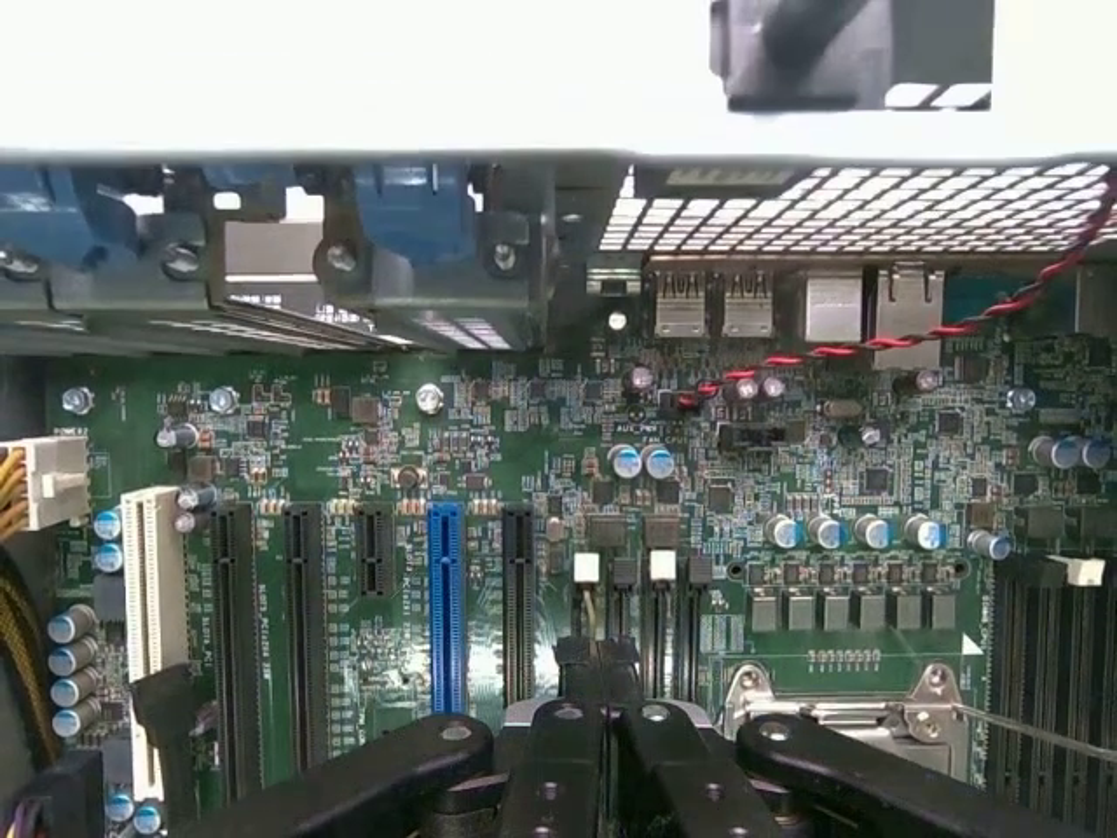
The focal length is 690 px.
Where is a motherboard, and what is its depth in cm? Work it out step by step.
Pixel: (377, 533)
Edges: (58, 594), (1093, 537)
Apparent size = √((1093 - 58)² + (594 - 537)²) = 1037 px
Physical size ≈ 30.3 cm
Distance from the camera = focal length · physical size / apparent size = 690 · 30.3 / 1037 = 20.2 cm
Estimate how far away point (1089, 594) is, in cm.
20.0
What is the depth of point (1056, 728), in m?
0.203
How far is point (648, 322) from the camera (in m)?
0.191
